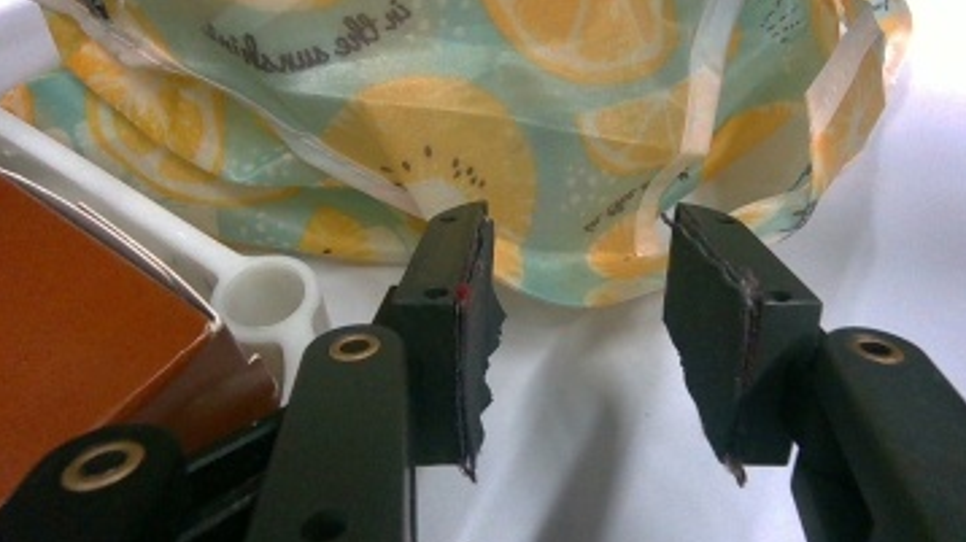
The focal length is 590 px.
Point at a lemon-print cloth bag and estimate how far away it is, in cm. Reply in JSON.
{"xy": [495, 74], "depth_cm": 9.5}
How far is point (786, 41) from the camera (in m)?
0.143
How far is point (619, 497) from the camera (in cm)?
11.2
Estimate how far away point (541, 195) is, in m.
0.102
